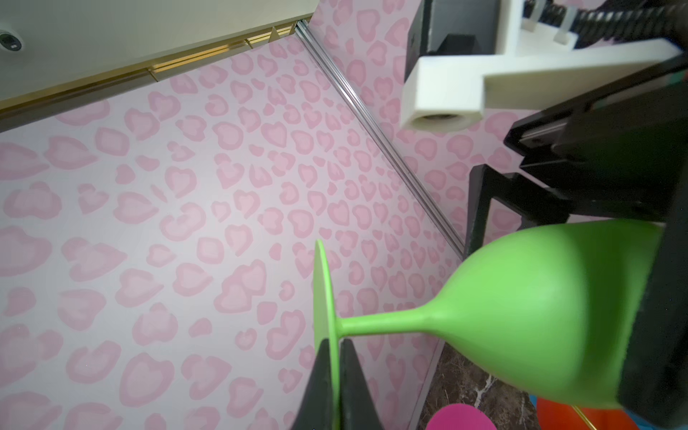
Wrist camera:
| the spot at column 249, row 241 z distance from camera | 536 millimeters |
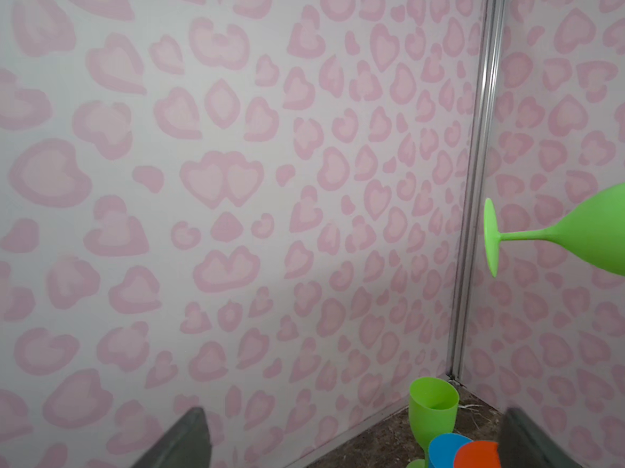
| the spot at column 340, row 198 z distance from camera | 657 millimeters |
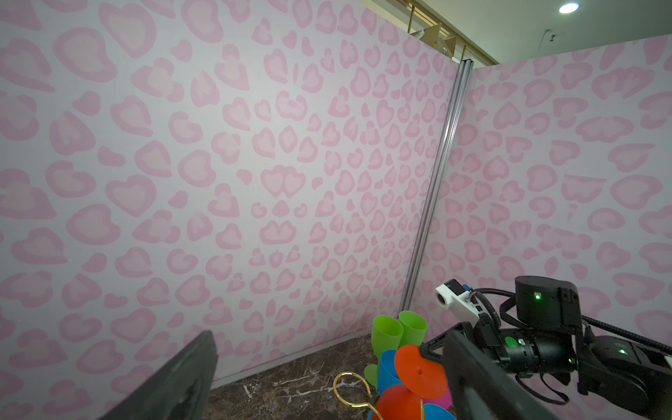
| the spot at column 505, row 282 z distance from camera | 731 millimeters |
